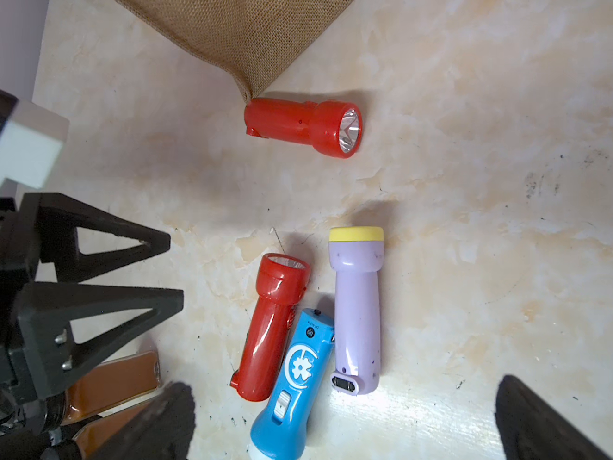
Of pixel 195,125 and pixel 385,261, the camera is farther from pixel 195,125.
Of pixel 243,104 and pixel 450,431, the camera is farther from pixel 243,104.
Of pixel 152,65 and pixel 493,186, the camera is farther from pixel 152,65.
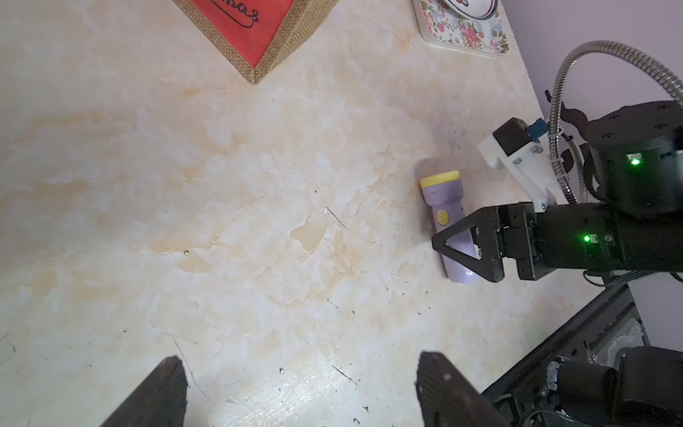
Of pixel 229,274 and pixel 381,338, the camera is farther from pixel 381,338.
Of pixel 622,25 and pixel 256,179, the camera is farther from pixel 622,25.
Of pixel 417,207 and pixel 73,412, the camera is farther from pixel 417,207.
